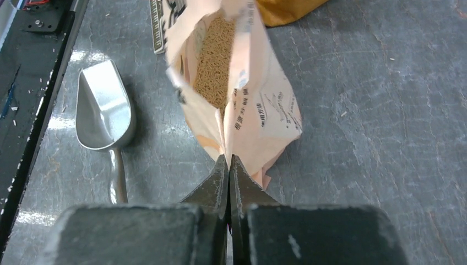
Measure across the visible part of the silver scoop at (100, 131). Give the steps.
Real size ≈ 7.7 cm
Opposite edges: (76, 131), (134, 131)
Size in the image = 134 − 76 = 58 px
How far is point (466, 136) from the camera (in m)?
0.284
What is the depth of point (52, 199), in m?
0.333
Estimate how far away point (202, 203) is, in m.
0.078
